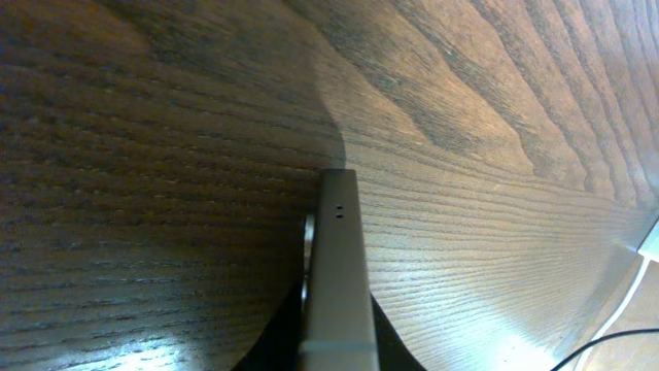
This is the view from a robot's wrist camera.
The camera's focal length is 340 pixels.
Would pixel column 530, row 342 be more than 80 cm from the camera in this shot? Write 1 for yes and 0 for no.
0
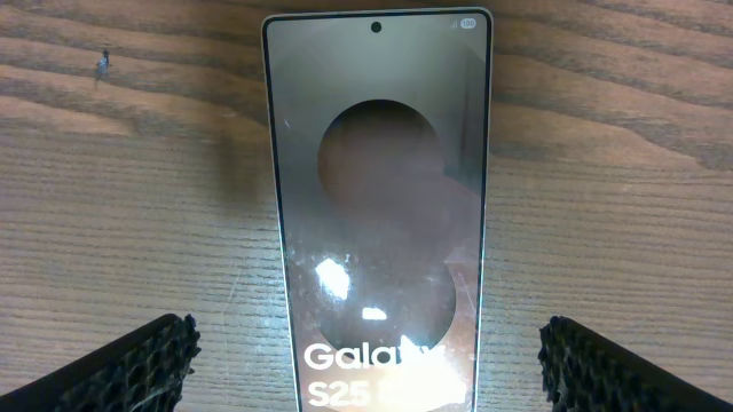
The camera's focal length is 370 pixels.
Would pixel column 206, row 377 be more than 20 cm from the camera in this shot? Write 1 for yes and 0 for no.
0
